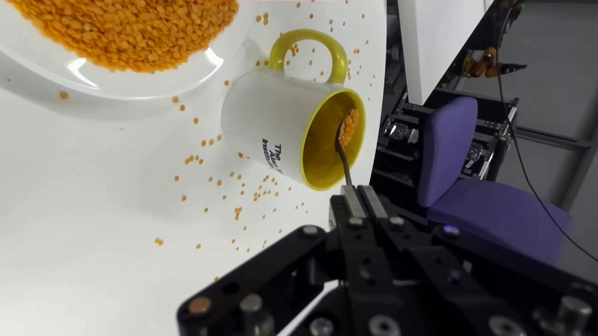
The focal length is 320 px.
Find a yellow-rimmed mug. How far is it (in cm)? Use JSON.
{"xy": [285, 111], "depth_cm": 22.9}
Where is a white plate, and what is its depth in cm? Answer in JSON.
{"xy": [32, 49], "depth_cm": 15.9}
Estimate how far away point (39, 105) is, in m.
0.180
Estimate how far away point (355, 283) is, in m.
0.085
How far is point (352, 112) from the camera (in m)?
0.256
